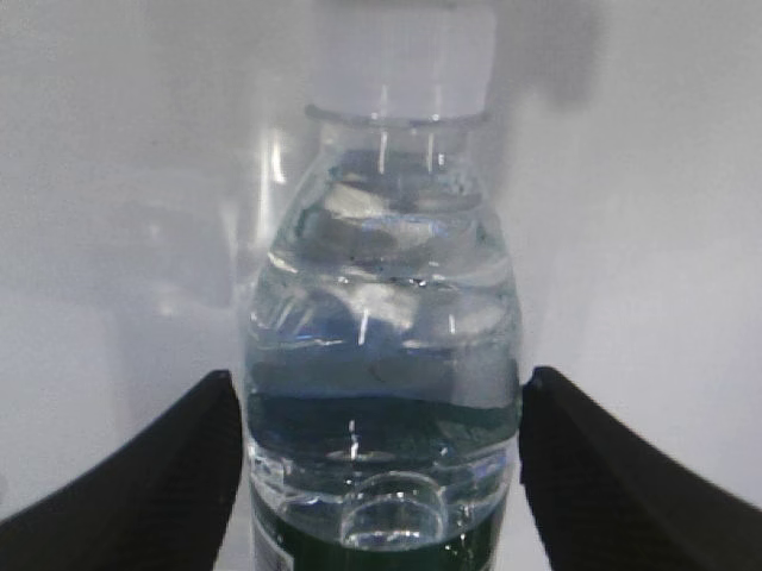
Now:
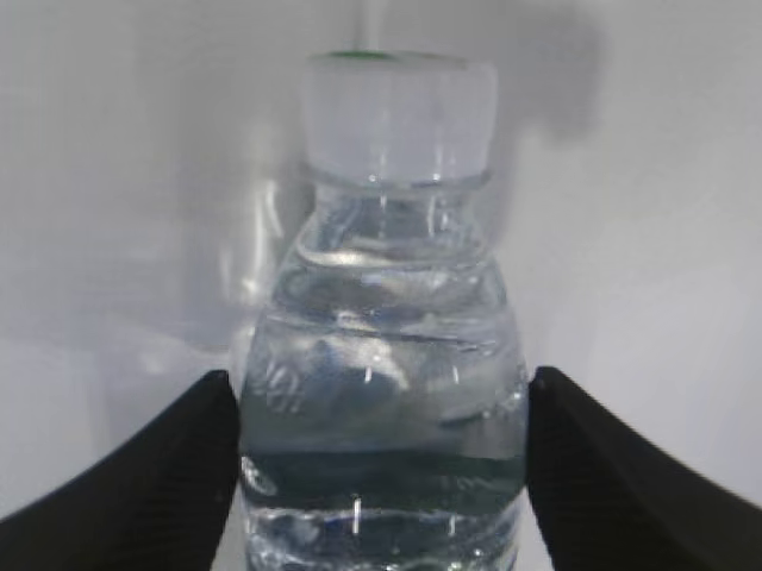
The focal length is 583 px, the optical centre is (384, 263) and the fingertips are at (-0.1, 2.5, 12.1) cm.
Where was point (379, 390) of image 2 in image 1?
[379, 339]
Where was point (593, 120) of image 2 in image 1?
[592, 83]
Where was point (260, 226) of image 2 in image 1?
[266, 176]
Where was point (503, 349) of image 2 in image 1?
[500, 298]
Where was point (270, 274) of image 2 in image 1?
[274, 222]
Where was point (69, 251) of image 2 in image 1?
[85, 197]
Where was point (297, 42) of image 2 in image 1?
out of view
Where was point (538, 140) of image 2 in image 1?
[539, 101]
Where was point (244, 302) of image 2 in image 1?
[249, 255]
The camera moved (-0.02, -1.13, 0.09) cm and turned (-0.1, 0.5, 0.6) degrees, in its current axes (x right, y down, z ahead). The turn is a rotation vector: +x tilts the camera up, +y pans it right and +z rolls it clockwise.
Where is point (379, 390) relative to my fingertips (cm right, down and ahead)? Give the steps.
Same point in image 1: (379, 339)
Lens distortion: small
With the camera's turn undone = (379, 339) rotated by (0.1, -0.5, -0.6) degrees = (375, 338)
Disparity in y = 338 - 390 = -52 px
Pixels from centre = 338 - 263 = 75 px
Depth = (focal length * move down - pixels from centre * move ahead) / disparity = (583 * (-1.13) - 75 * 0.09) / (-52) = (-658.79 - 6.75) / (-52) = -665.54 / (-52) = 12.8 cm
Right of the camera = (x - centre x) * depth / focal length = (379 - 384) * 12.8 / 583 = -0.1 cm
Down from the camera = (y - centre y) * depth / focal length = (390 - 263) * 12.8 / 583 = 2.8 cm
Offset = (right, down, depth) - fingertips = (-0.1, 2.8, 12.8) - (-0.1, 2.5, 12.1) = (0.0, 0.3, 0.7) cm
Between the fingers? maybe
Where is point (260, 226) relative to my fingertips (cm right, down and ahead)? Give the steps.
Same point in image 1: (266, 176)
Lens distortion: small
With the camera's turn undone = (266, 176) rotated by (0.1, -0.5, -0.6) degrees = (260, 176)
Disparity in y = 176 - 226 = -50 px
Pixels from centre = 176 - 263 = -87 px
Depth = (focal length * move down - pixels from centre * move ahead) / disparity = (583 * (-1.13) - (-87) * 0.09) / (-50) = (-658.79 - (-7.83)) / (-50) = -650.96 / (-50) = 13.0 cm
Right of the camera = (x - centre x) * depth / focal length = (260 - 384) * 13.0 / 583 = -2.8 cm
Down from the camera = (y - centre y) * depth / focal length = (226 - 263) * 13.0 / 583 = -0.8 cm
Offset = (right, down, depth) - fingertips = (-2.8, -0.8, 13.0) - (-0.1, 2.5, 12.1) = (-2.7, -3.3, 0.9) cm
Between the fingers? no
